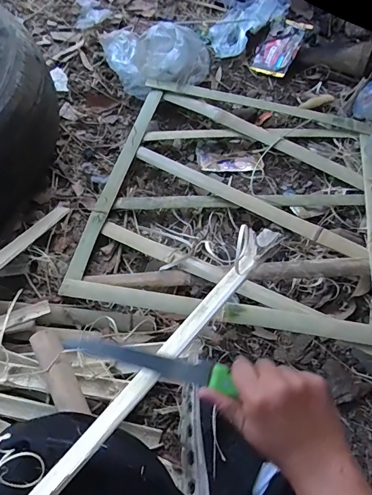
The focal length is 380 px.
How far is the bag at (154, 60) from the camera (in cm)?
86.2
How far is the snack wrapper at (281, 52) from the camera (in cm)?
92.1
